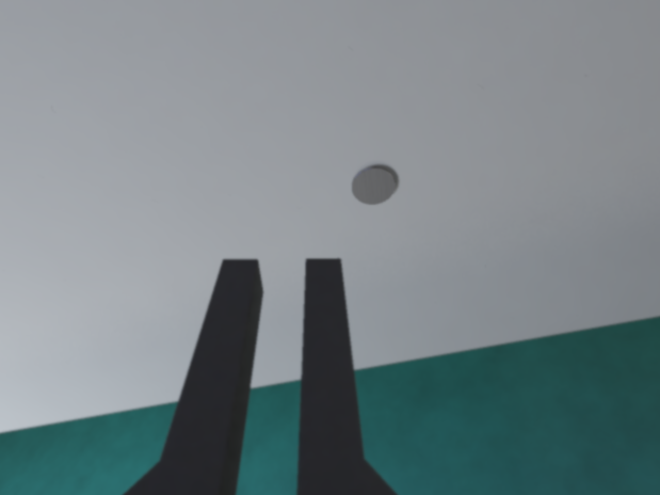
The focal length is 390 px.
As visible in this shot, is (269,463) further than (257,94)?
Yes

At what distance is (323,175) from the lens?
0.196 m

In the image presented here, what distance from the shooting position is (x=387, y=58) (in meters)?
0.157

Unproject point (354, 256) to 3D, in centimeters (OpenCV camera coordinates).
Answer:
(1.5, 0.5, 23.4)

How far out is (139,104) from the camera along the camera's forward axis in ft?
0.566

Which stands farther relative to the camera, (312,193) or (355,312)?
(355,312)

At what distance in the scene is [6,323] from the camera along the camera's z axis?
0.953 feet

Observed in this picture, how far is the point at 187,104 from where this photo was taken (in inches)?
6.78

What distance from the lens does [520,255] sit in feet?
0.753

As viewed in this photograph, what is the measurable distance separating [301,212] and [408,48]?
95mm

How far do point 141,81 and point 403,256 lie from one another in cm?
16.0

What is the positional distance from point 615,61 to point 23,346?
0.417 meters

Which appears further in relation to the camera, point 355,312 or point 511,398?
point 511,398

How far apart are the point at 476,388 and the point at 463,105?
0.554 m

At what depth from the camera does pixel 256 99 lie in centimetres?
17.0

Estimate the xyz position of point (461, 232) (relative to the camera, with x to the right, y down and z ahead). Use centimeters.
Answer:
(7.3, -0.9, 21.9)

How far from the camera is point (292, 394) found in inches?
28.79
